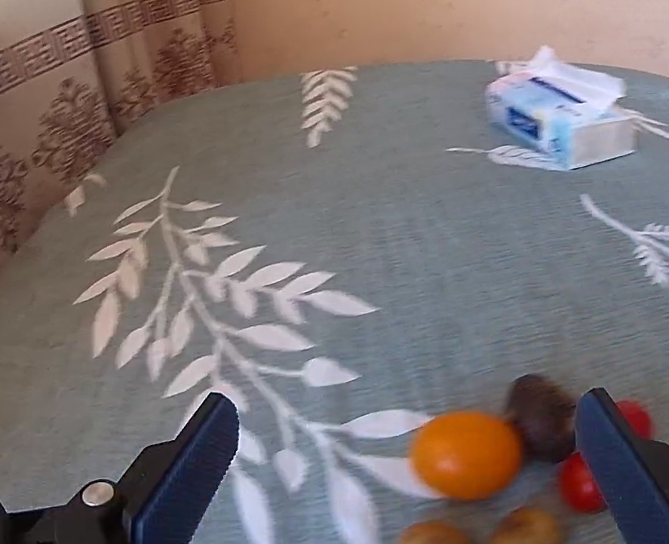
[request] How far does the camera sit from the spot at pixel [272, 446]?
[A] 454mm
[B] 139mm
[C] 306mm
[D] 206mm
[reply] D
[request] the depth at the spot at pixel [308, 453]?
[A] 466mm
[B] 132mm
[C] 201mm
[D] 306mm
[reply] C
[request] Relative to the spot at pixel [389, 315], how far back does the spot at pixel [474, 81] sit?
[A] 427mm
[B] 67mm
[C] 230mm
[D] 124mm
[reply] C
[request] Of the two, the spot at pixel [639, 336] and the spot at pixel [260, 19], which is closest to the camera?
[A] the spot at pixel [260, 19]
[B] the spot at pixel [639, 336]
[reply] B
